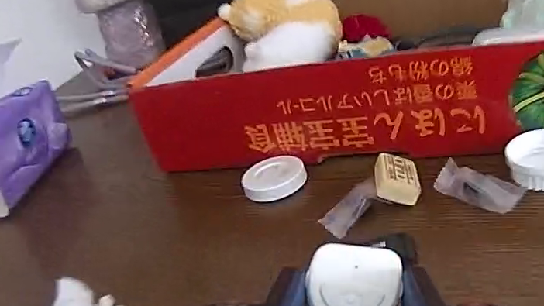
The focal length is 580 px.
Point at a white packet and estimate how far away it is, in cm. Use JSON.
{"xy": [469, 187], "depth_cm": 29.7}
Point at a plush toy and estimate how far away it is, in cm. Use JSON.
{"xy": [284, 29], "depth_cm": 46.2}
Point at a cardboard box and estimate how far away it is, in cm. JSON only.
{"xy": [427, 102], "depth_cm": 32.7}
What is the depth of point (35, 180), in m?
0.448
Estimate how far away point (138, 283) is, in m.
0.299
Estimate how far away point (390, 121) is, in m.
0.340
